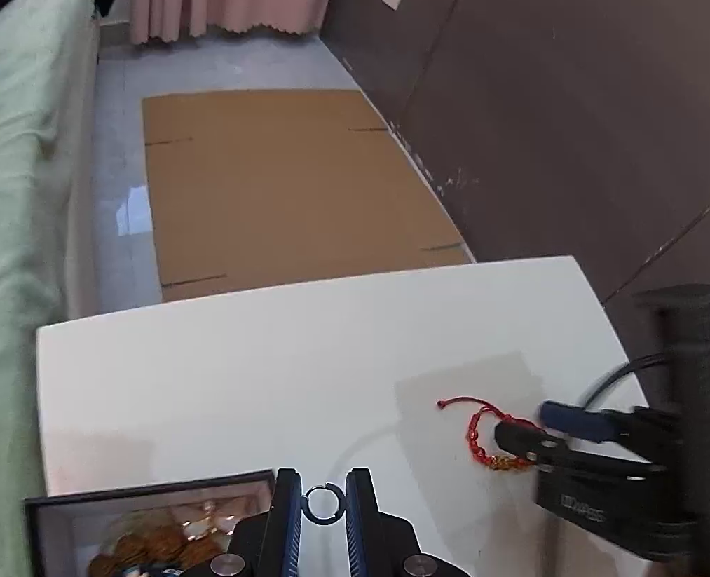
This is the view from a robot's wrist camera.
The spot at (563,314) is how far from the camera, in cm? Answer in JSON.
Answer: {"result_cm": 33.7}
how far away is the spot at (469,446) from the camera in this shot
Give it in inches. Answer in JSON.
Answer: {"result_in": 9.7}
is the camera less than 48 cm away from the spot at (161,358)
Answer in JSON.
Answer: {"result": true}
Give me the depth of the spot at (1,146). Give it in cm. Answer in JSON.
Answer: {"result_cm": 29.4}
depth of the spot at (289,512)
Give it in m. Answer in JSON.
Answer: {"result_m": 0.089}
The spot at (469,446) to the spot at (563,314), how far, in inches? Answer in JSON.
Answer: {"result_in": 6.3}
